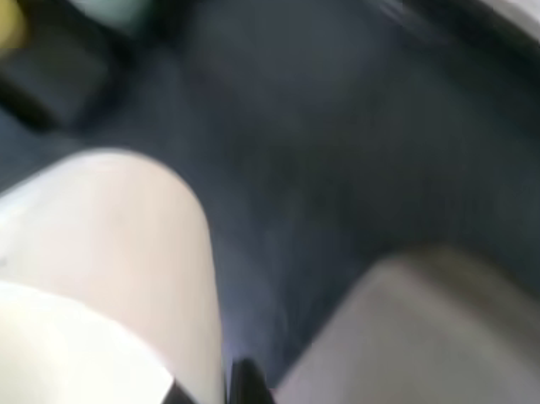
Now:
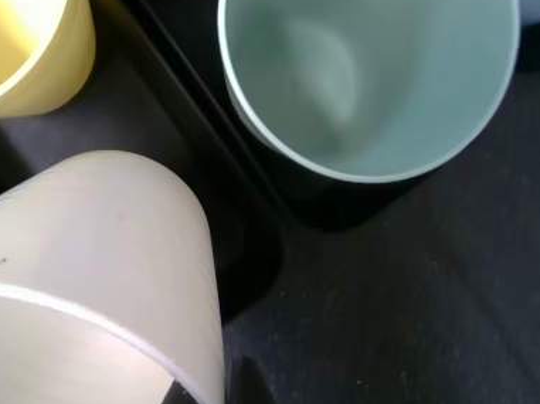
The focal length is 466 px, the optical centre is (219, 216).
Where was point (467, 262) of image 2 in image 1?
[232, 56]
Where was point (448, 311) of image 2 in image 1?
[232, 84]
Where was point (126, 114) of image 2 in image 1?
[38, 38]
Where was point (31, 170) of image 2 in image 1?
[1, 78]
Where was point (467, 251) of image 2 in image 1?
[230, 50]
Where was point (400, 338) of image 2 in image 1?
[210, 106]
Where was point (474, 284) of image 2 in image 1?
[241, 66]
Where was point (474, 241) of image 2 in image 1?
[232, 44]
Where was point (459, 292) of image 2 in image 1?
[234, 73]
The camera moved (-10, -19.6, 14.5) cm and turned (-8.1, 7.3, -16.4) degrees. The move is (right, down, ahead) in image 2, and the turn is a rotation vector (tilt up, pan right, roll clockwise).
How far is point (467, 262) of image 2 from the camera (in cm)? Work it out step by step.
In image 1: (232, 56)
Lens distortion: small
Corrected for the turn = (232, 56) rotated by (8.1, -7.3, 16.4) degrees = (229, -18)
Shift in y = -18 − 262 = -280 px
Pixels from centre = -18 − 216 = -234 px
Depth = (focal length × move down − pixels from centre × move ahead) / shift = (466 × (-19.6) − (-234) × 14.5) / (-280) = (-9133.6 − (-3393)) / (-280) = -5740.6 / (-280) = 20.5 cm
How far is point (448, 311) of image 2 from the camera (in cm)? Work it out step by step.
In image 1: (232, 84)
Lens distortion: small
Corrected for the turn = (232, 84) rotated by (8.1, -7.3, 16.4) degrees = (221, 11)
Shift in y = 11 − 311 = -300 px
Pixels from centre = 11 − 216 = -205 px
Depth = (focal length × move down − pixels from centre × move ahead) / shift = (466 × (-19.6) − (-205) × 14.5) / (-300) = (-9133.6 − (-2972.5)) / (-300) = -6161.1 / (-300) = 20.5 cm
